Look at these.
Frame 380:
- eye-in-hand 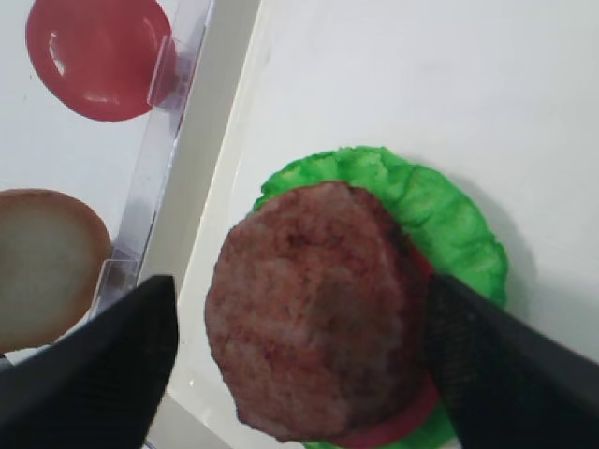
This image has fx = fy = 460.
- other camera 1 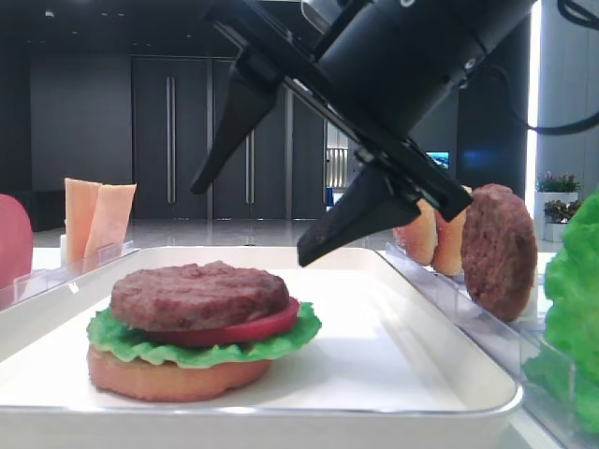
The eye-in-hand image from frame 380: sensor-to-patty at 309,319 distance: 157 mm
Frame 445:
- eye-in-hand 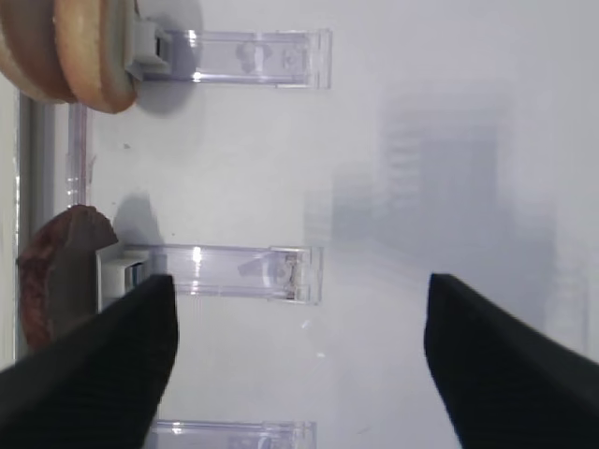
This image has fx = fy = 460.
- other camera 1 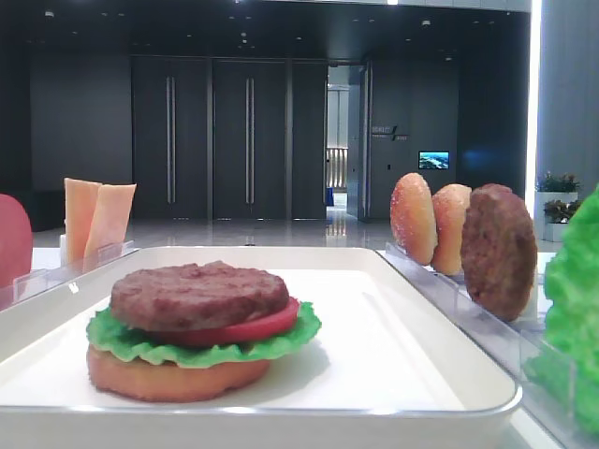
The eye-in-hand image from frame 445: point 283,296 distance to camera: 322 mm
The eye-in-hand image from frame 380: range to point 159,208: 246 mm
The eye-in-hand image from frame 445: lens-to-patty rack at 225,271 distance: 322 mm
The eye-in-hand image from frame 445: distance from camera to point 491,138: 309 mm
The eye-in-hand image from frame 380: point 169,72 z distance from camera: 255 mm
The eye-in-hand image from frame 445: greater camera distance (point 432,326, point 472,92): point 472,92
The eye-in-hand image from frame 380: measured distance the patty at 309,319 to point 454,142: 89 mm
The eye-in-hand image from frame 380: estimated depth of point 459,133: 180 mm
